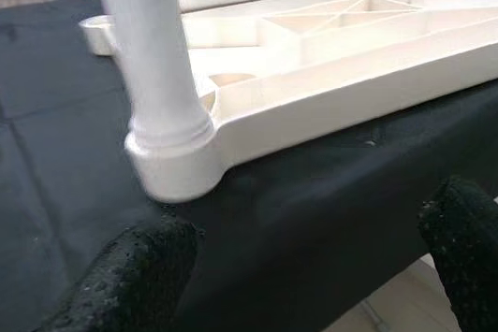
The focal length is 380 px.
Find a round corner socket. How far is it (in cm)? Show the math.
Position in the image: (180, 173)
Opposite edges: (135, 167), (228, 166)
Size in the image = √((228 − 135)² + (167 − 166)²) = 93 px
Physical size ≈ 5.6 cm
Distance from the camera = focal length × physical size ÷ size in the image = 380 × 5.6 ÷ 93 = 22.9 cm
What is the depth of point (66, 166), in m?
0.26
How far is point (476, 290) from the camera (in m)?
0.07
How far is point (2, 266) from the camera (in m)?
0.19
